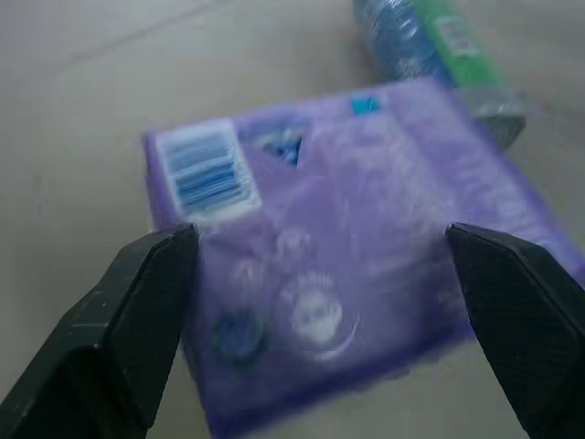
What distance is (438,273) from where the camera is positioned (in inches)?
3.77

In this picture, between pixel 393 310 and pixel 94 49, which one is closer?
pixel 393 310

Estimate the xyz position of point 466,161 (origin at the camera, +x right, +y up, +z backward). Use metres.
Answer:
(0.058, 0.020, -0.119)

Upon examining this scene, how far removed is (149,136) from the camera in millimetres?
113

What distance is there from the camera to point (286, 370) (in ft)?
0.265

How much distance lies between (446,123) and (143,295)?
115 millimetres

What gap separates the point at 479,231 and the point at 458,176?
31 millimetres

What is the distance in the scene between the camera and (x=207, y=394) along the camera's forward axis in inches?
3.03

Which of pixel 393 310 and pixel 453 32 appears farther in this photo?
pixel 453 32

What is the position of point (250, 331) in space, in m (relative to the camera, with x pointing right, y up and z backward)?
(-0.010, -0.026, -0.084)

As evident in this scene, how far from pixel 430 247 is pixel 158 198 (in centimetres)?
7.8

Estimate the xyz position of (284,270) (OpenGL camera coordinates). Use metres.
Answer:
(-0.002, -0.013, -0.091)

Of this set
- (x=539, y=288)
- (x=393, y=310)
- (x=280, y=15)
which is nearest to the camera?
(x=539, y=288)

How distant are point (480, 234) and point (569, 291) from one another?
0.083ft

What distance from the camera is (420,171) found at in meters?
0.114

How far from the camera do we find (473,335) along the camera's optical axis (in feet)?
0.313

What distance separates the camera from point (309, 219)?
0.326ft

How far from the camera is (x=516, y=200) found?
0.112 m

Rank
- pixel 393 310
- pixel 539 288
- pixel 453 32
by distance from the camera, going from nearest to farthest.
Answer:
pixel 539 288
pixel 393 310
pixel 453 32

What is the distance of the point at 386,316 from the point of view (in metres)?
0.089

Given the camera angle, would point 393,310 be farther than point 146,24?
No

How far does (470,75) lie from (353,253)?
129mm

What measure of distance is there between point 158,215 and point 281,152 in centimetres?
4.1
